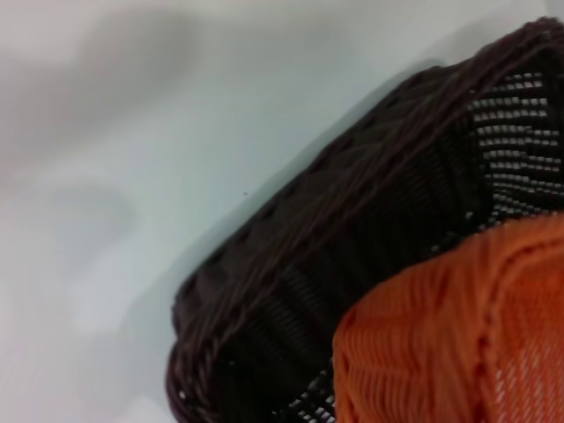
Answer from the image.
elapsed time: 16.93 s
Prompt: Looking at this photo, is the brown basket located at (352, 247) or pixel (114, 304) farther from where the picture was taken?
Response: the brown basket located at (352, 247)

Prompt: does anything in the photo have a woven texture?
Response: yes, it does

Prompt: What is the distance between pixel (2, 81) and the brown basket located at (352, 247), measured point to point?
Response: 0.228 m

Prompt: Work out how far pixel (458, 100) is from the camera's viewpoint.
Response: 0.277 m

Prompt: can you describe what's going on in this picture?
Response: it's a close-up, slightly blurry view of a dark brown woven basket on a pale surface. an orange woven basket overlaps it at the lower right, and there are soft shadows across the surface.

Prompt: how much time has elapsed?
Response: 16.93 s

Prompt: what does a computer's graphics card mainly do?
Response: it renders images and video so they can be shown on a display.

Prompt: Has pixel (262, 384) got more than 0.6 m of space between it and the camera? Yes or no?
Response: no

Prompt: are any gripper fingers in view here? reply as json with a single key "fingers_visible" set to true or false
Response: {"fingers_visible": false}

